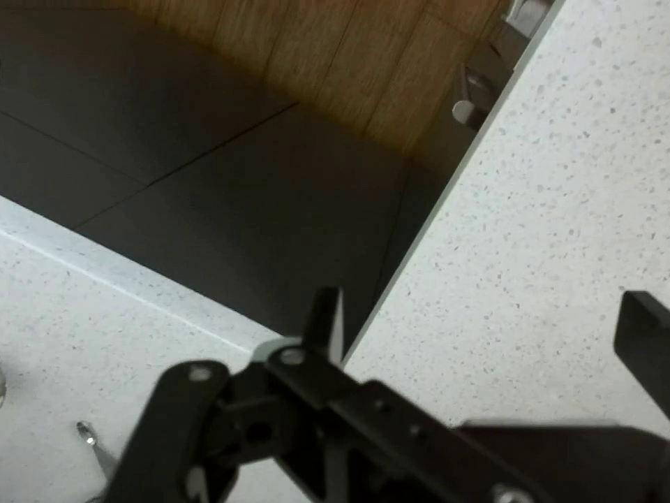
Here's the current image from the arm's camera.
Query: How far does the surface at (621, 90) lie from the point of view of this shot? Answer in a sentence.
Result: As far as I can tell, the surface at (621, 90) is 279 mm from the camera.
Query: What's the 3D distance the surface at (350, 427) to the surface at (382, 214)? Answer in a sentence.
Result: Going straight from the surface at (350, 427) to the surface at (382, 214) covers 773 mm.
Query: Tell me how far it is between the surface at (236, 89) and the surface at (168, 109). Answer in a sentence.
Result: Between the surface at (236, 89) and the surface at (168, 109), the distance is 271 mm.
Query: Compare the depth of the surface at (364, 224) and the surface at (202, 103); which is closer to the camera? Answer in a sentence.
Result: Depth-wise, of the surface at (364, 224) and the surface at (202, 103), the nearer is the surface at (364, 224).
